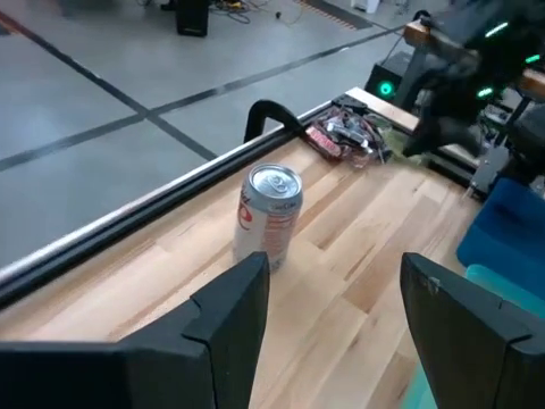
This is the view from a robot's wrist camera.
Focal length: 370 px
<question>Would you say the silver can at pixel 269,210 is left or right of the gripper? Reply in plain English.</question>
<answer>Should be left.</answer>
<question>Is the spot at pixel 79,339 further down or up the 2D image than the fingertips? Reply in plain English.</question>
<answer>The spot at pixel 79,339 is further down in the 2D image.</answer>
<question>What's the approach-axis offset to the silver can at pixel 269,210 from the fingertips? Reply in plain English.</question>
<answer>0.245 m along the approach axis.</answer>
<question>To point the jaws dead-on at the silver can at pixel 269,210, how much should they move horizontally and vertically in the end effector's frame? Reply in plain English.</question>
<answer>Move the gripper 0.047 m left and 0.072 m down.</answer>
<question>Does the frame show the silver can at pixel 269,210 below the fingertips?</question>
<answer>No.</answer>
